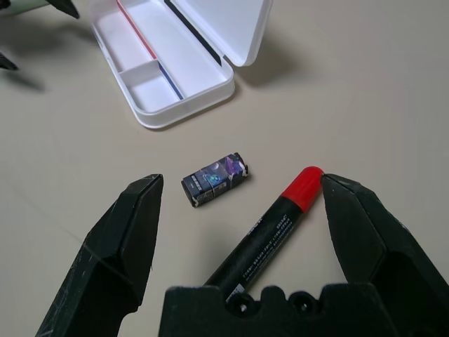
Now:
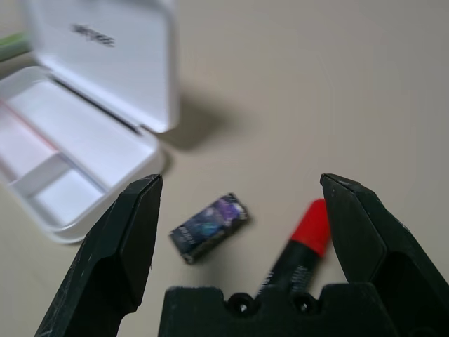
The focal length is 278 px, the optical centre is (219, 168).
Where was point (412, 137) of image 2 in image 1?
[409, 121]
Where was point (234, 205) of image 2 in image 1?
[238, 163]
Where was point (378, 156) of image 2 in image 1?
[373, 135]
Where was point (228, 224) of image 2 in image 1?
[231, 178]
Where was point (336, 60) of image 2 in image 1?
[355, 36]
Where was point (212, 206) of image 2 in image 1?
[218, 162]
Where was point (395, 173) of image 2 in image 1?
[384, 152]
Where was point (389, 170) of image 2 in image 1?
[379, 149]
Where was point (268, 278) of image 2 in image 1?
[258, 223]
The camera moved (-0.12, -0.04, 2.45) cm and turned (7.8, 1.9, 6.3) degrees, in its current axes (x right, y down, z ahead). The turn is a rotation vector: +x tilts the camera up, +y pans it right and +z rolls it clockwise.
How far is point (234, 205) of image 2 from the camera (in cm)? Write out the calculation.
Match in image 1: (238, 163)
Lens distortion: small
With the camera's turn undone = (238, 163) rotated by (-7.8, -1.9, -6.3) degrees = (230, 199)
Parallax in y = 199 - 205 = -6 px, too small to triangulate
Depth ≈ 14.7 cm
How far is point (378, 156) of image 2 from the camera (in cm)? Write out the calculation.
Match in image 1: (373, 135)
Lens distortion: small
With the camera's turn undone = (373, 135) rotated by (-7.8, -1.9, -6.3) degrees = (357, 157)
Parallax in x = 357 - 378 = -21 px
Pixels from centre = 357 - 219 = 138 px
Depth = (focal length * move right - pixels from centre * move ahead) / parallax = (278 * (-0.12) - 138 * 2.45) / (-21) = (-33.36 - 338.1) / (-21) = -371.46 / (-21) = 17.7 cm
